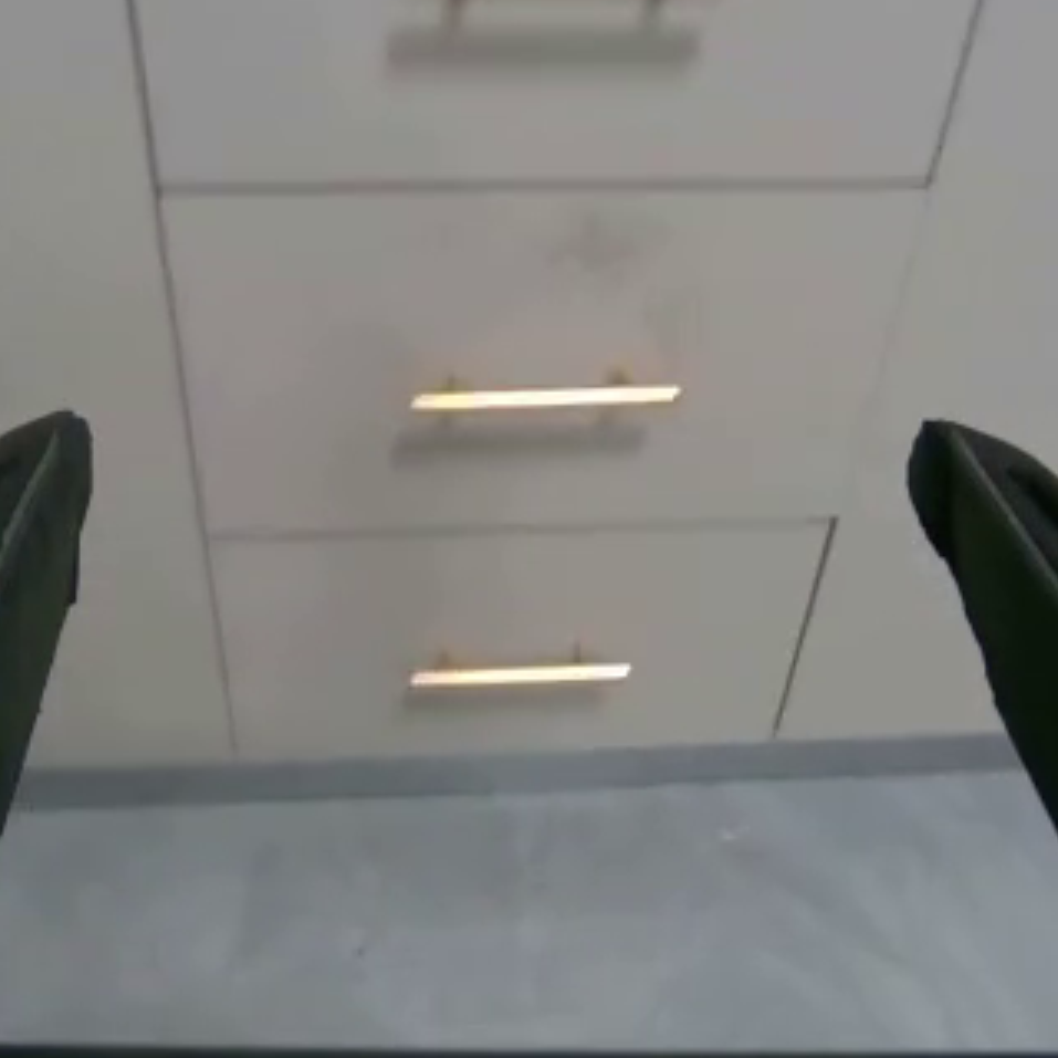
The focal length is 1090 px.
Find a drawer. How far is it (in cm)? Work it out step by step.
Location: (336, 77)
Opposite edges: (144, 33), (966, 33)
Size in pixels = 966 - 144 = 822 px
Actual size ≈ 41.0 cm
Depth = focal length · actual size / size in pixels = 1090 · 41.0 / 822 = 54.4 cm
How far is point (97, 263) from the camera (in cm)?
57.7
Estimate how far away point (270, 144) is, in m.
0.548
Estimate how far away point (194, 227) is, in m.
0.570
